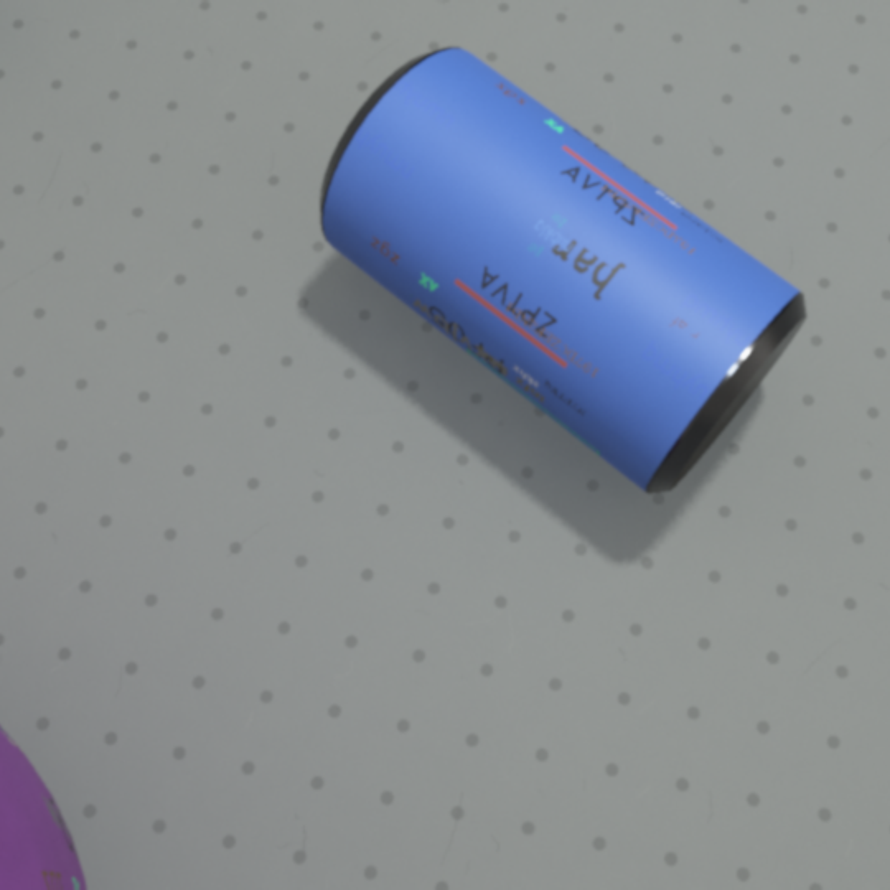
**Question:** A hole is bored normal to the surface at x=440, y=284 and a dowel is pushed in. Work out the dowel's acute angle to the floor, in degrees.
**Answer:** 29 degrees

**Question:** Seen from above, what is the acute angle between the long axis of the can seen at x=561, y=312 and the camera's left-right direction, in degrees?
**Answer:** 40 degrees

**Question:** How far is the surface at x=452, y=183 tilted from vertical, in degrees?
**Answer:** 70 degrees

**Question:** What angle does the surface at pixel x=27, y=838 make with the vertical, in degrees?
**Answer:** 4 degrees

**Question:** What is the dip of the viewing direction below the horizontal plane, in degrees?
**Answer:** 73 degrees

